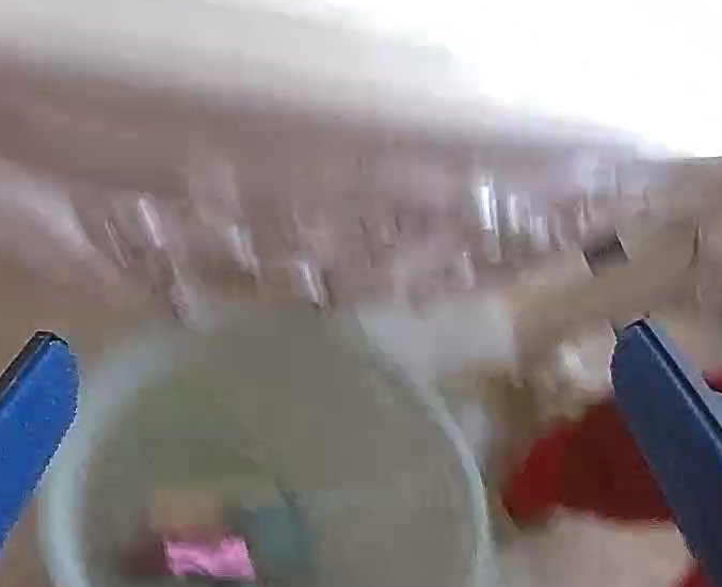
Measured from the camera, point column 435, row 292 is 35.6 centimetres away.
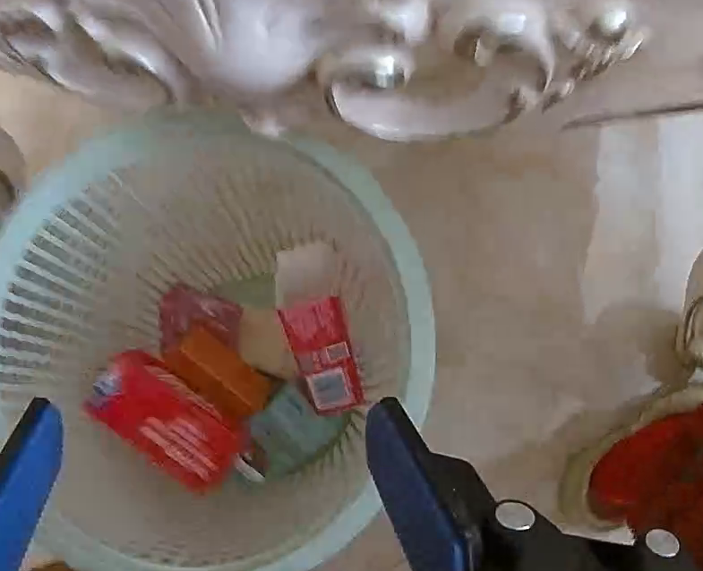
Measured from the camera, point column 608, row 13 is 13.2 centimetres away.
